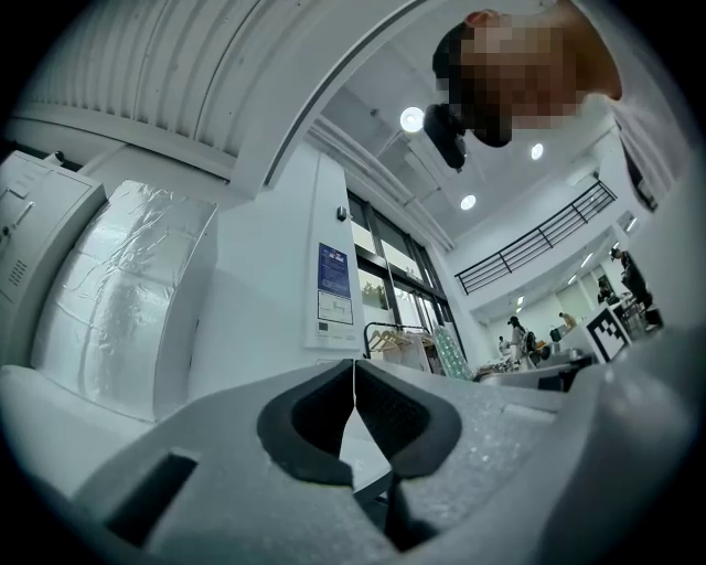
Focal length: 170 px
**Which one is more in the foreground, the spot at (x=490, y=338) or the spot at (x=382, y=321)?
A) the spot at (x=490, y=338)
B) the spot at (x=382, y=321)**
B

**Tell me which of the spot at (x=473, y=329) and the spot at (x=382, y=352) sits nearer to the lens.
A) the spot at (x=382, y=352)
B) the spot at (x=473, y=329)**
A

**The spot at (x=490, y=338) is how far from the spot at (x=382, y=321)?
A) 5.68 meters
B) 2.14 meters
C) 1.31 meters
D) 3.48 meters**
A

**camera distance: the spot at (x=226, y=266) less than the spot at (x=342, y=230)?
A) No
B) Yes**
B

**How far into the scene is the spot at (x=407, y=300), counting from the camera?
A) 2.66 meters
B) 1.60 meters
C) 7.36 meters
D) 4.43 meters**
A

